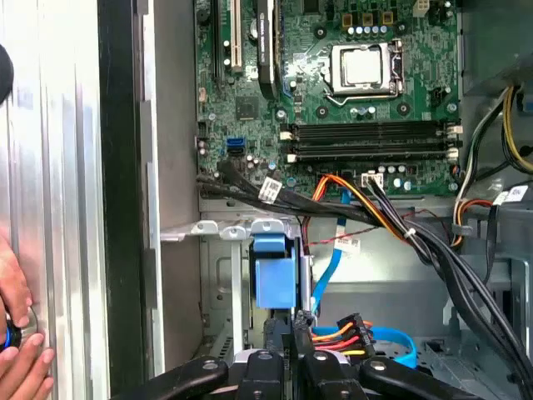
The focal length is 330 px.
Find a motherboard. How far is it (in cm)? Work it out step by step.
Location: (315, 87)
Opposite edges: (197, 97), (458, 97)
Apparent span = 458 − 197 = 261 px
True span ≈ 24.5 cm
Distance = focal length × true span / apparent span = 330 × 24.5 / 261 = 31.0 cm
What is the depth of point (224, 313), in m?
0.33
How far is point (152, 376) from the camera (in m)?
0.17
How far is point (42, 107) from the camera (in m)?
0.36
